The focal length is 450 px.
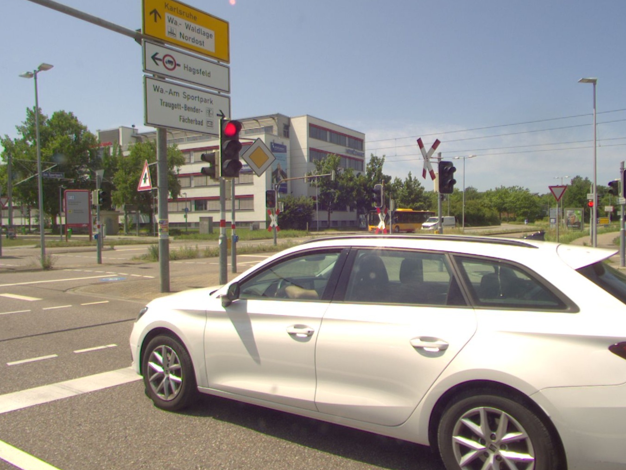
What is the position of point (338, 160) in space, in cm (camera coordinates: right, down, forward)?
(336, -933, 5913)

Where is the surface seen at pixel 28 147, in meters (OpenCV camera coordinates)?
(-34.11, -10.22, 57.08)

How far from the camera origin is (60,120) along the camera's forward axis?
5981 cm

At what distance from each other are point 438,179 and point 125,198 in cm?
4254

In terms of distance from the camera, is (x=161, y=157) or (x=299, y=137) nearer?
(x=161, y=157)

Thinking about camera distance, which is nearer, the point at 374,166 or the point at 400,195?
the point at 374,166

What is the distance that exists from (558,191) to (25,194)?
206 ft

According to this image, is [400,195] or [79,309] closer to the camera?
[79,309]

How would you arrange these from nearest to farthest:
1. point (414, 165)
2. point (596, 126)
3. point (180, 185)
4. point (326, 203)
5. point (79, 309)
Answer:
1. point (79, 309)
2. point (414, 165)
3. point (596, 126)
4. point (180, 185)
5. point (326, 203)

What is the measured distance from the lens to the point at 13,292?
1125cm

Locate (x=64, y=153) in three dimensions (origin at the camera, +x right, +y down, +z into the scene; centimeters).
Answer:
(-3093, -985, 5887)

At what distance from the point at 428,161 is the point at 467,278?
11.8 metres

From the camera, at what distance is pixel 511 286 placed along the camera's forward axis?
9.05 ft

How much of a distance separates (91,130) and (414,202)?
48.5 meters

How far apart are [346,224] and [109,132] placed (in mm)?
40014

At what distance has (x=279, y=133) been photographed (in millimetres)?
60482

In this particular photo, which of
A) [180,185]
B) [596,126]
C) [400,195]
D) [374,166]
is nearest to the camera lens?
[596,126]

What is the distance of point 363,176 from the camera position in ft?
217

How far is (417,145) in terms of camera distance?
13.8 meters

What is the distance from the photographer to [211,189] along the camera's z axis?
61.1 meters

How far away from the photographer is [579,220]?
37952 mm

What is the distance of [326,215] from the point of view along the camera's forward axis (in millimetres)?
65475

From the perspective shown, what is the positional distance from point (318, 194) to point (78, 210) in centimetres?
3423
